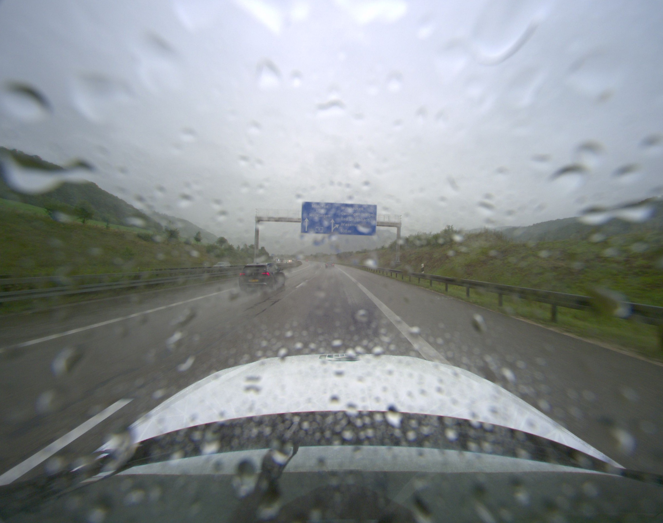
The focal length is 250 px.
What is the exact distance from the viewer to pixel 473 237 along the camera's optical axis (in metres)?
27.1

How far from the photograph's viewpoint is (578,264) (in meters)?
10.5

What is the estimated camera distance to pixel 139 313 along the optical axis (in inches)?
312

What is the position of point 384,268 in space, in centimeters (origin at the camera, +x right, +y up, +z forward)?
(713, -121, 3627)

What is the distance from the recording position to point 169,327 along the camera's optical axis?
5.74 metres

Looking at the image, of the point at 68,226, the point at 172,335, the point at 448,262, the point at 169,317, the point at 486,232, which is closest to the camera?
the point at 172,335

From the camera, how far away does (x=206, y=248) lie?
78323mm

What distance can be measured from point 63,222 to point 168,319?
5901 centimetres

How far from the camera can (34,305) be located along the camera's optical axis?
347 inches

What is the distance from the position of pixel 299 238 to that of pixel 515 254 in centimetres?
2645

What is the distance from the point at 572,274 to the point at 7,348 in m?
16.8

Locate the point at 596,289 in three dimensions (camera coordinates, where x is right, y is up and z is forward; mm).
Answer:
(8953, -1002, 8528)

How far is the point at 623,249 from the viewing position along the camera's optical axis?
959cm

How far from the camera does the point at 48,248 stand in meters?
31.7

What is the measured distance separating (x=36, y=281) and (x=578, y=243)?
901 inches

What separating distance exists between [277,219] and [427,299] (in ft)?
96.6

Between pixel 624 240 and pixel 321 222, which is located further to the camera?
pixel 321 222

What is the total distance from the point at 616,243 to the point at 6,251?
50159 mm

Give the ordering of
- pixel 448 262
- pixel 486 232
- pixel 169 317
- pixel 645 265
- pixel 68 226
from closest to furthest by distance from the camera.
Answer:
pixel 169 317, pixel 645 265, pixel 448 262, pixel 486 232, pixel 68 226

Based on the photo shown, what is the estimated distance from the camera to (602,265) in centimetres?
946

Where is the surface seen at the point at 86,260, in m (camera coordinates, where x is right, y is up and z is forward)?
(-35.04, 0.01, 34.81)

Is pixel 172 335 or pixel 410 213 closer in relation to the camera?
pixel 172 335

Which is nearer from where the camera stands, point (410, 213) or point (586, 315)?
point (586, 315)
